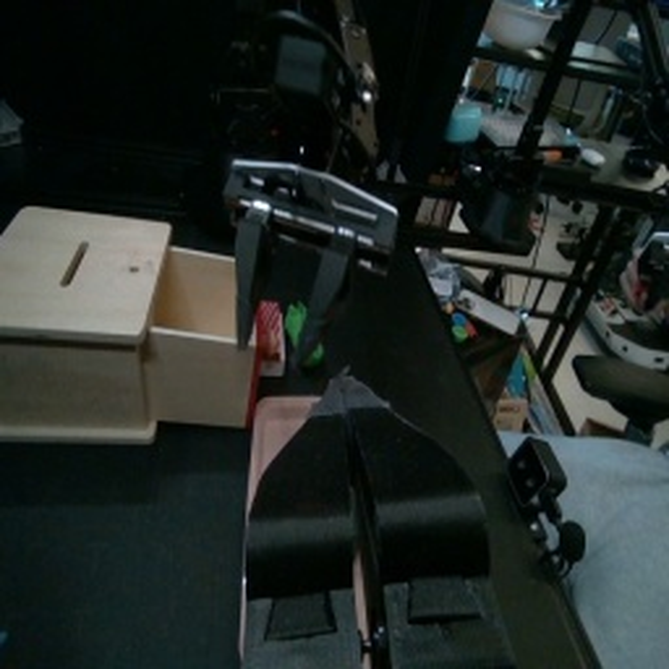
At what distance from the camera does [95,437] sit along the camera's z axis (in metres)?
0.468

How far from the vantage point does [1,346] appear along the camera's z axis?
0.402m

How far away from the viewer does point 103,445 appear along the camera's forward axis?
1.551 feet

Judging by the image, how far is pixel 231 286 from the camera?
57.3 centimetres

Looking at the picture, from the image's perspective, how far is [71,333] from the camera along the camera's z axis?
0.400m
